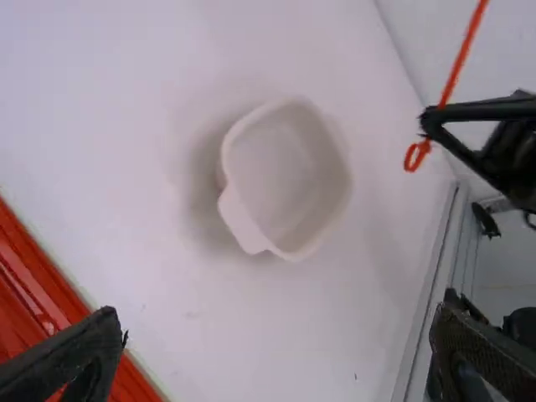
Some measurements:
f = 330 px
Q1. Can you tell me the distance from the gripper's fingers to the bowl at (285, 179)?
A1. About 29.5 cm

